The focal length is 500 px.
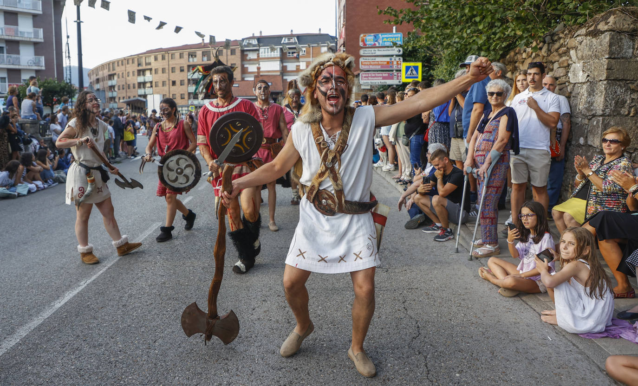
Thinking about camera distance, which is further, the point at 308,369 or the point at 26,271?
the point at 26,271

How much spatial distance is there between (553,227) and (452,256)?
6.18 feet

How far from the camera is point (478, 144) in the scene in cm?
579

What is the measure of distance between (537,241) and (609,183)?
0.81 m

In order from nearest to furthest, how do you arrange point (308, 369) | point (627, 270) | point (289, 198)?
point (308, 369)
point (627, 270)
point (289, 198)

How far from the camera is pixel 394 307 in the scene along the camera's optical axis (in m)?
4.20

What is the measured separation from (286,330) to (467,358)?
1330 millimetres

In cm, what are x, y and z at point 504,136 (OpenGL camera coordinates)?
(204, 62, -545)

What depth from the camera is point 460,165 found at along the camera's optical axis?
848 cm

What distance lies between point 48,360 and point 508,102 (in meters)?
6.49

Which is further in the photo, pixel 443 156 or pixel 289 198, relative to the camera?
pixel 289 198

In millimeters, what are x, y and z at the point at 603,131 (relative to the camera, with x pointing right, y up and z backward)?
(3584, 780, -6262)

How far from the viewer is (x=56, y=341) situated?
367 centimetres

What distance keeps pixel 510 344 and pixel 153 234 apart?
198 inches

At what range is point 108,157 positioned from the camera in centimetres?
1728

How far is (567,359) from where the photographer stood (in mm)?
3283

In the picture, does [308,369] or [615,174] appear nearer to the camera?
[308,369]

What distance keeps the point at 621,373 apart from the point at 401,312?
5.24ft

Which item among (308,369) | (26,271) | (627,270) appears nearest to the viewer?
(308,369)

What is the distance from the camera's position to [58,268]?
5.47m

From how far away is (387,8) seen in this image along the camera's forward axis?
12.4m

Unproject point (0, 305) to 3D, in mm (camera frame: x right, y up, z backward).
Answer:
(-2815, -994, -4395)

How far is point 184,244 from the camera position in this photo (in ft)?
20.7
